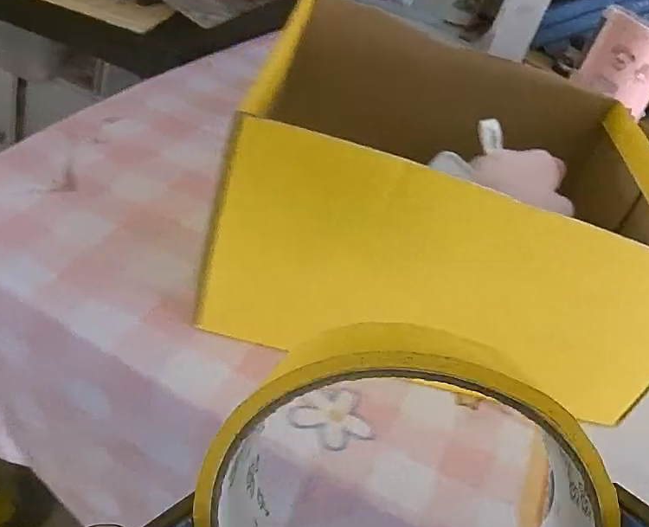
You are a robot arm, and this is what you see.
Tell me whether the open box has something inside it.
Yes, a pale pink object is inside the box.
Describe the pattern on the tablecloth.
It has a pink and white checked pattern with a white flower on it.
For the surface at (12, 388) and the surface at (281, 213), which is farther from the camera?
surface at (12, 388)
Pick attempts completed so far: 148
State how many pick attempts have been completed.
148 pick attempts
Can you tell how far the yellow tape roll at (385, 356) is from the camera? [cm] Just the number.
10.9
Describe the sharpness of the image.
The image is somewhat soft, with fine details smeared.
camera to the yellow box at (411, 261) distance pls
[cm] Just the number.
27.6
